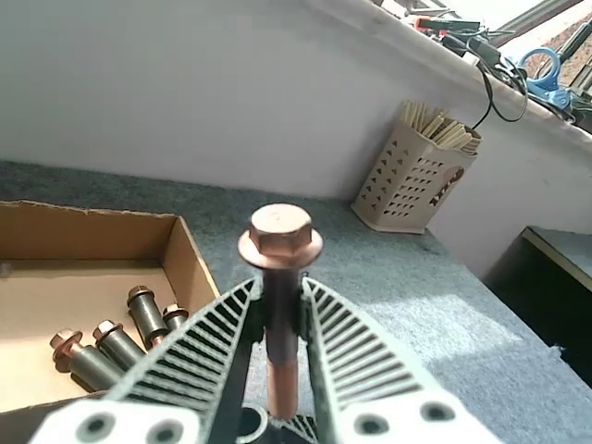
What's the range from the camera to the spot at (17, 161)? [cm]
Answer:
Around 40.7 cm.
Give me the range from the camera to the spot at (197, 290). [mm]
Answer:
It's about 324 mm away.
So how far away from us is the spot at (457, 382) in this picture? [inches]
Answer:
Approximately 17.0 in.
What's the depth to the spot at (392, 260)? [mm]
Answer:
589 mm.
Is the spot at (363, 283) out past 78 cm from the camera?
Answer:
No
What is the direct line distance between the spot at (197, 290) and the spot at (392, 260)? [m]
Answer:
Estimated: 0.340 m.
